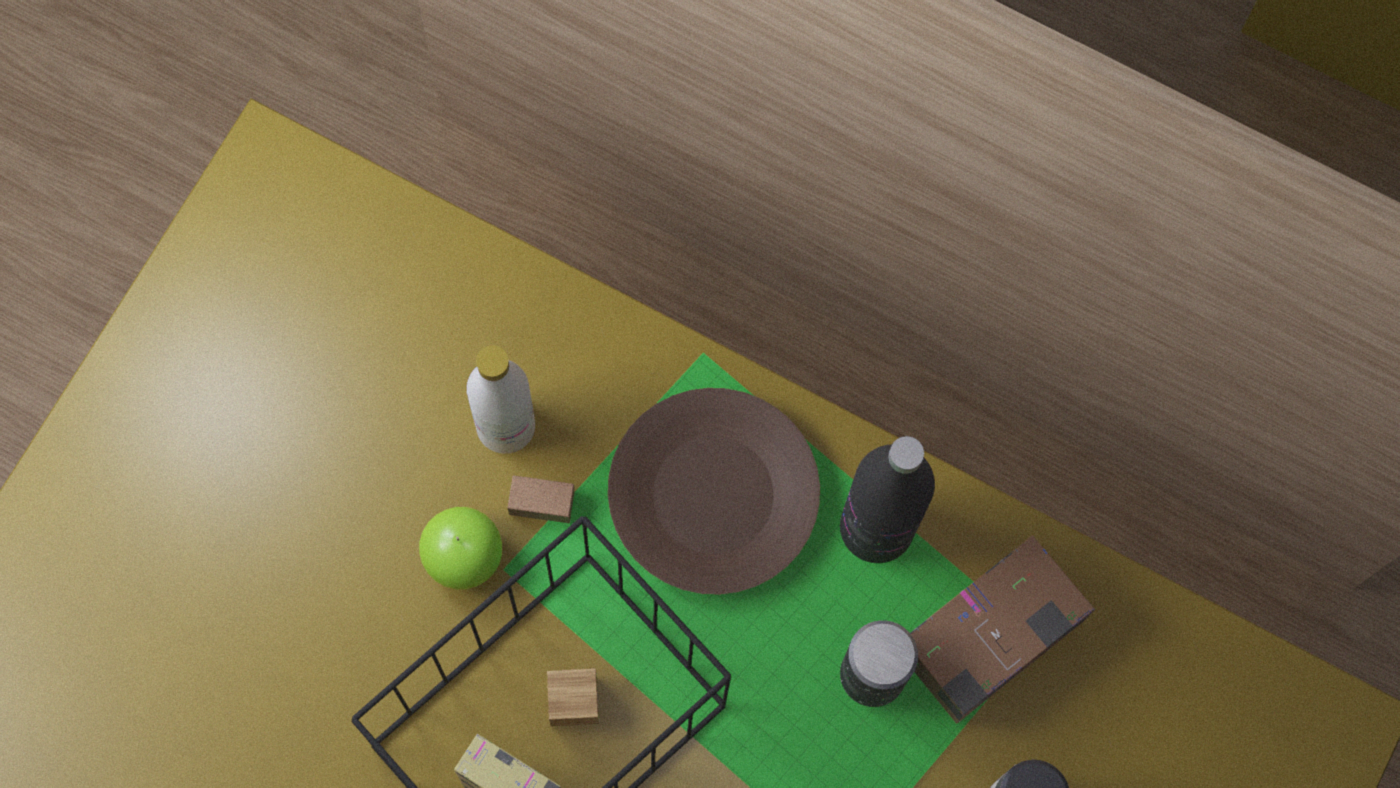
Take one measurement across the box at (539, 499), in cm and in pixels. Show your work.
True size ≈ 6.3 cm
Endpoints: (510, 495), (572, 504)
Size in the image = sqrt((572 - 510)^2 + (504 - 495)^2) = 63 px
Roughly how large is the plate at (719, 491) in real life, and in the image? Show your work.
True size ≈ 21.2 cm
Endpoints: (608, 491), (819, 491)
Size in the image = 819 - 608 = 211 px
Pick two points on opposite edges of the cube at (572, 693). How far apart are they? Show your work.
True size ≈ 5.2 cm
Endpoints: (571, 670), (574, 724)
Size in the image = sqrt((574 - 571)^2 + (724 - 670)^2) = 54 px
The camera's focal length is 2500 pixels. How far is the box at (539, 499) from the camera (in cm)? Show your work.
Depth = focal length * true size / size in the image = 2500 * 6.3 / 63 = 250.0 cm
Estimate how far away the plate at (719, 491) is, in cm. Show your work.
Depth = focal length * true size / size in the image = 2500 * 21.2 / 211 = 251.2 cm
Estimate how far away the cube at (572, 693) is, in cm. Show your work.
Depth = focal length * true size / size in the image = 2500 * 5.2 / 54 = 240.7 cm
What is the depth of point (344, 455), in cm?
253.7
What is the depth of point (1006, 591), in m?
2.445
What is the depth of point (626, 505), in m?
2.510
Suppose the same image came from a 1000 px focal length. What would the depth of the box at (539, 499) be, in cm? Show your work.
Depth = focal length * true size / size in the image = 1000 * 6.3 / 63 = 100.0 cm
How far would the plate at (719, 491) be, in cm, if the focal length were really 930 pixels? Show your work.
Depth = focal length * true size / size in the image = 930 * 21.2 / 211 = 93.4 cm
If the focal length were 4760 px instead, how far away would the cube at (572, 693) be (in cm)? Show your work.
Depth = focal length * true size / size in the image = 4760 * 5.2 / 54 = 458.4 cm
